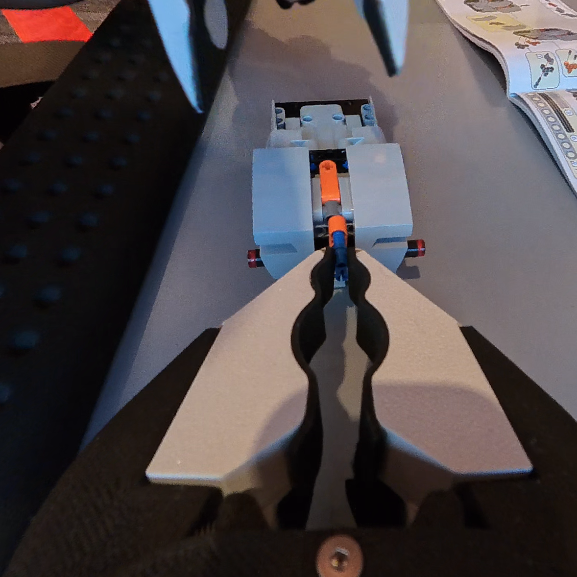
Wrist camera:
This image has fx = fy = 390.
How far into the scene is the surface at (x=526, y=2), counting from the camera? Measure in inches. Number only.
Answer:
14.0
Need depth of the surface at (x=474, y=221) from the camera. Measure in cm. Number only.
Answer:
21.2
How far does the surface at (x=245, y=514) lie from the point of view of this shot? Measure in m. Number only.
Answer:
0.060
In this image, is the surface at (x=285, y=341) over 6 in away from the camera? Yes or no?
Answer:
no
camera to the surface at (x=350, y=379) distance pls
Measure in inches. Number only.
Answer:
6.7
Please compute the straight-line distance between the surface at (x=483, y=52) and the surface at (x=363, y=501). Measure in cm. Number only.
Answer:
35.5
